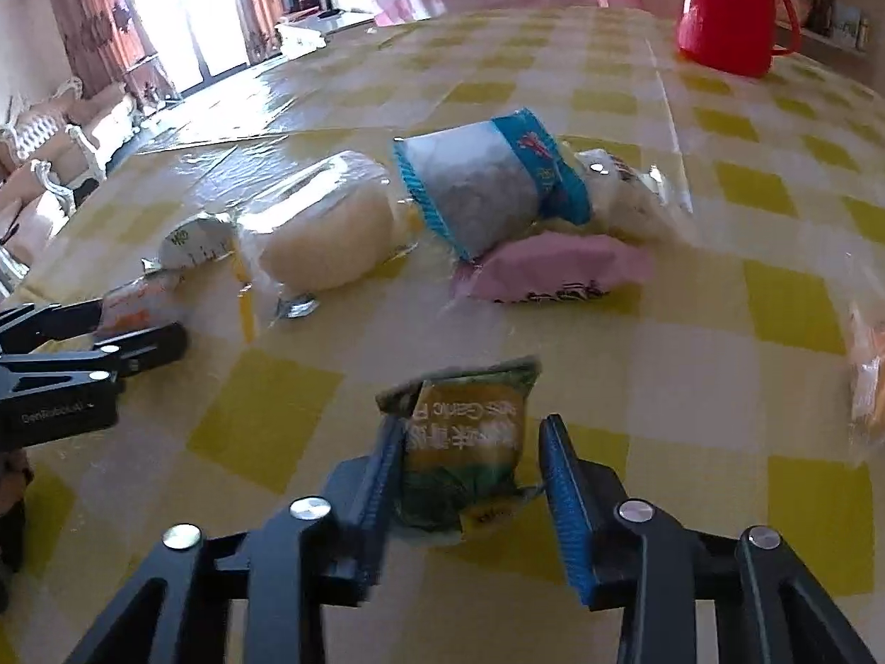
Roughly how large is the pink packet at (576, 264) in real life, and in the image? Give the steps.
Physical size ~ 8.6 cm
Edge pixels: (456, 271), (650, 261)
Apparent size = sqrt((650 - 456)**2 + (271 - 261)**2) = 194 px
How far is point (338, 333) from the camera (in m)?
0.187
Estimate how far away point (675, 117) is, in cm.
31.4
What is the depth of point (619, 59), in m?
0.427
